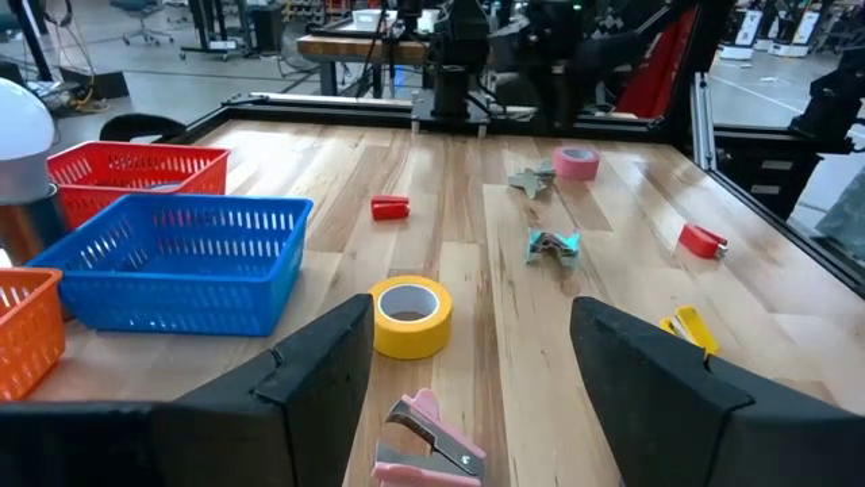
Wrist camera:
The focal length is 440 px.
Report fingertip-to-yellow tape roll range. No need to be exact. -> ~215 mm
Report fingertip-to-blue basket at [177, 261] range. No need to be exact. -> ~351 mm
